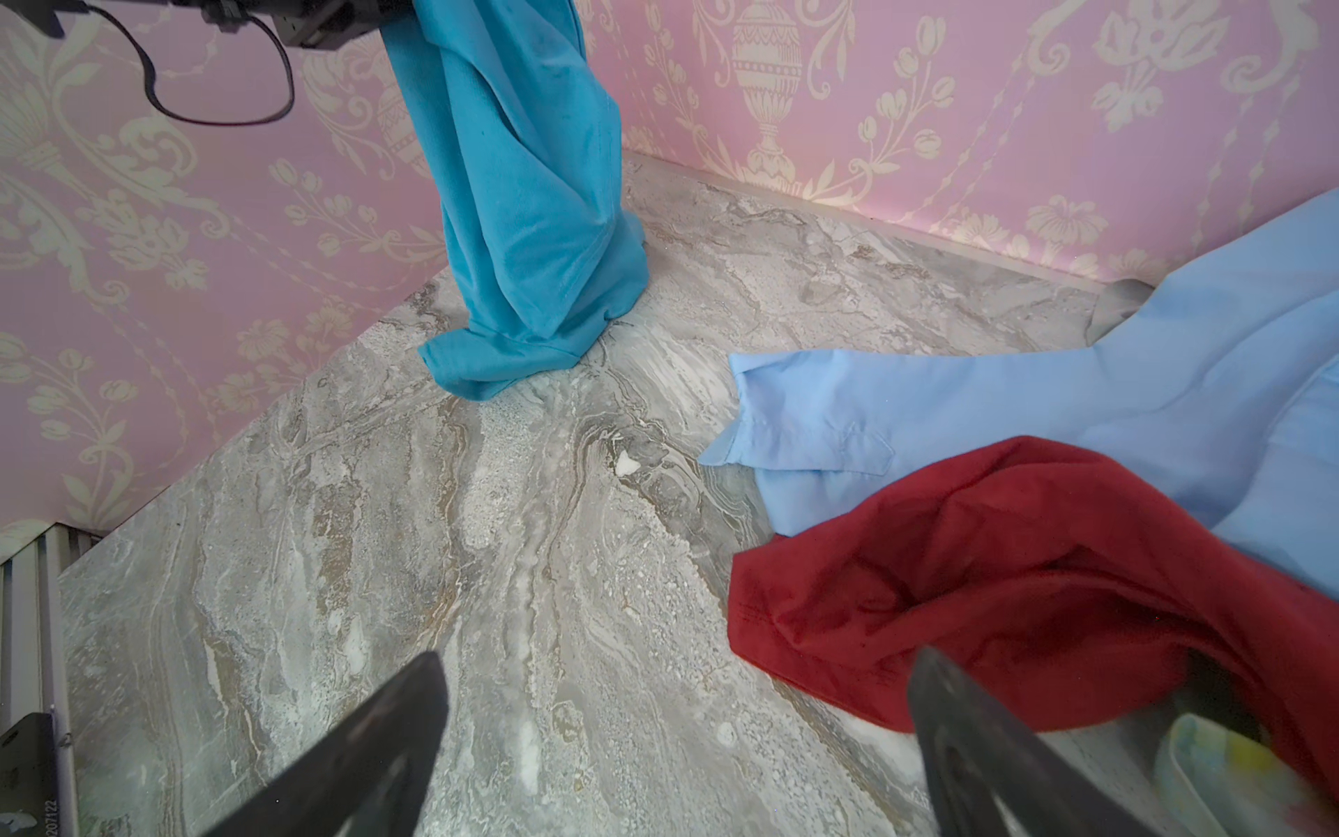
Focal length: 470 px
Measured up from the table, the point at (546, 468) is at 0 mm.
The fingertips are 199 mm off the table.
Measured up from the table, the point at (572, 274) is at 85 mm.
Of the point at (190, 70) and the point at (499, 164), the point at (499, 164) is lower.
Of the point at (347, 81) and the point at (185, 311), the point at (347, 81) is higher.
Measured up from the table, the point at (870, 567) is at 28 mm.
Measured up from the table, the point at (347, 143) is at 128 mm.
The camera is 302 mm above the table.
